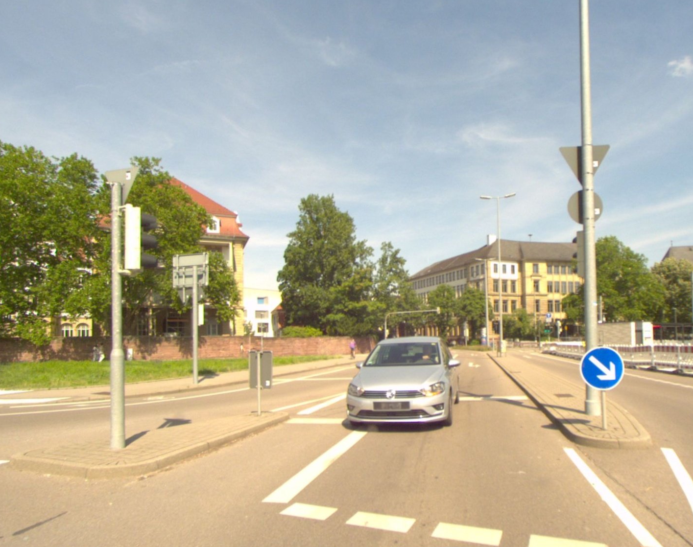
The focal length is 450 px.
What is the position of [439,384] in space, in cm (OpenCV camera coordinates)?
(166, 193, 743)

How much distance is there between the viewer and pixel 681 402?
29.1 feet

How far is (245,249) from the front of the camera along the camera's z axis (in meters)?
61.2

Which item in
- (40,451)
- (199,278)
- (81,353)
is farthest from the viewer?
(81,353)

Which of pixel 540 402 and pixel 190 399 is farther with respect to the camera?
pixel 190 399

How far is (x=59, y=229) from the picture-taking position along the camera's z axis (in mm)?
39613

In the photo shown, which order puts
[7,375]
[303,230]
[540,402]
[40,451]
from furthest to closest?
[303,230]
[7,375]
[540,402]
[40,451]

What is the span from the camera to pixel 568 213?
24.1 feet

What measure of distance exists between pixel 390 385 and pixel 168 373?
17.7 m

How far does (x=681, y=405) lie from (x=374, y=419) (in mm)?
6946

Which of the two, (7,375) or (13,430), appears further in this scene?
(7,375)

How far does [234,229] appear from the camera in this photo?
61258mm

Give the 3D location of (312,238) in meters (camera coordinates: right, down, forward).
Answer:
(-3.97, -4.42, 61.79)

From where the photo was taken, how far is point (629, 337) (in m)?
35.3

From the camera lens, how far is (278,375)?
22.7 metres

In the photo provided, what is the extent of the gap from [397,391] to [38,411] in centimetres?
1079

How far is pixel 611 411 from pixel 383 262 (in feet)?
183

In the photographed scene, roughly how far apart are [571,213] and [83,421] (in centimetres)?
1113

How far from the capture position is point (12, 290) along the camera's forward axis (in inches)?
1610

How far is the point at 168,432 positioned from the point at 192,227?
122 ft

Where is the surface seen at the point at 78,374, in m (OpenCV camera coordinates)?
(-11.85, 4.64, 21.05)

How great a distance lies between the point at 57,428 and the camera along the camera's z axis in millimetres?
9473

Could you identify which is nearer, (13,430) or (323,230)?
(13,430)
